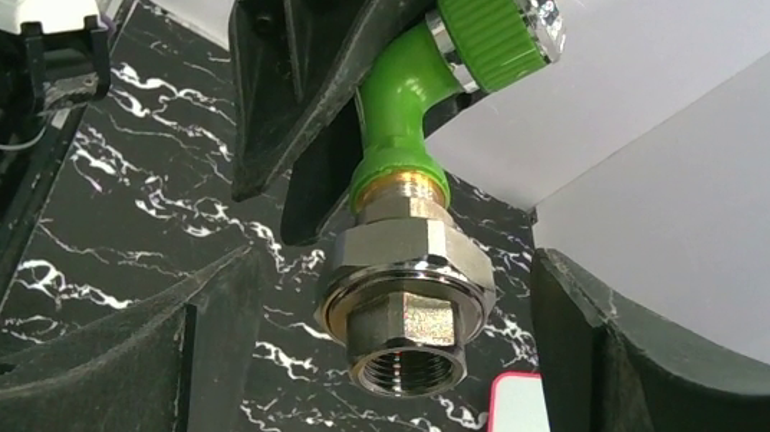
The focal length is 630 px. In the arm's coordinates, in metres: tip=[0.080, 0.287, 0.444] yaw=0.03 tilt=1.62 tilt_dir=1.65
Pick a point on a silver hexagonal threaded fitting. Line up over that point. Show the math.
Silver hexagonal threaded fitting: at (405, 282)
Going straight down, the gripper lands at: (393, 260)
Error right in the picture: about -0.003 m
Error up in the picture: about -0.013 m
Picture right, in the arm's axes = (cos(yaw), sin(yaw)) = (cos(0.03), sin(0.03)) = (1.000, 0.030)
Picture up, in the arm's axes = (-sin(yaw), cos(yaw)) = (-0.030, 1.000)
Move = error right * picture right + error up * picture up = -0.003 * (1.000, 0.030) + (-0.013) * (-0.030, 1.000) = (-0.003, -0.013) m
New position = tip + move = (0.080, 0.287) + (-0.003, -0.013) = (0.077, 0.274) m
Length of the move = sqrt((-0.003)^2 + (-0.013)^2) = 0.013 m
Lined up to begin with (within 0.02 m)? 0.013 < 0.02, so yes
